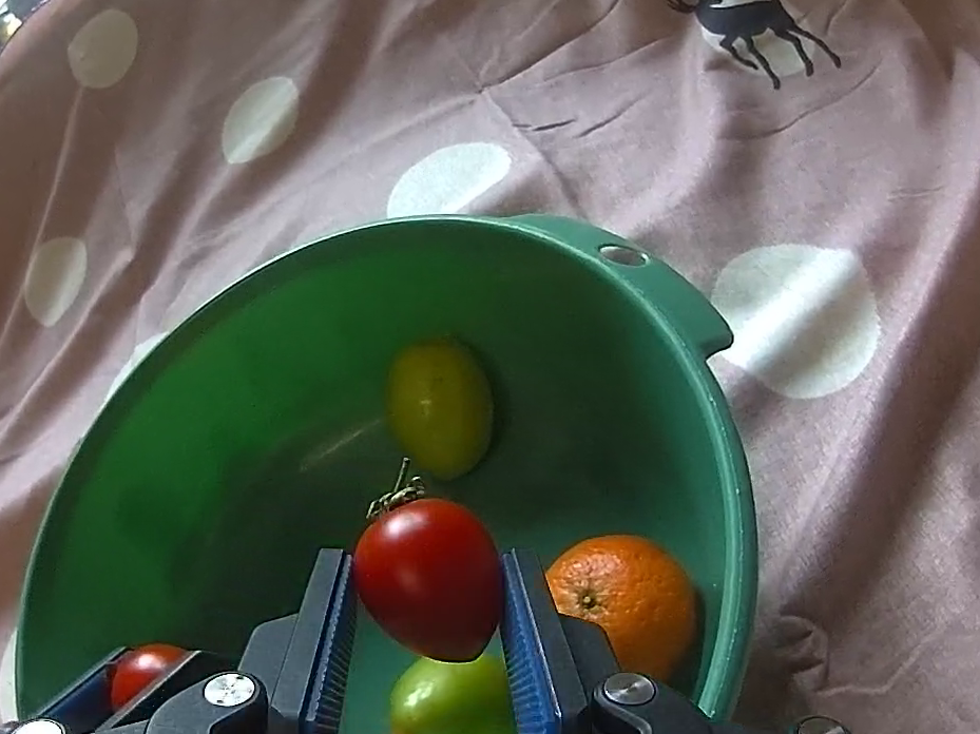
<question>Is the red cherry tomato @ [429, 574]'s width under 6cm? Write 1 for yes and 0 for no.</question>
<answer>1</answer>
<question>Ranking the red cherry tomato @ [429, 574] and the green fruit @ [435, 388] by distance from the camera, which comes out farther?</question>
<answer>the green fruit</answer>
<question>What does the green fruit @ [435, 388] measure across (cm)?</question>
<answer>approximately 3.5cm</answer>
<question>Out of the green bowl @ [242, 450] and the spotted cloth @ [382, 13], which is closer in?</question>
<answer>the green bowl</answer>
